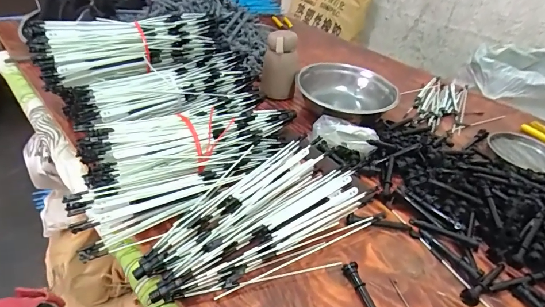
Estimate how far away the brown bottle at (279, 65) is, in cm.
75.8
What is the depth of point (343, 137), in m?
0.62
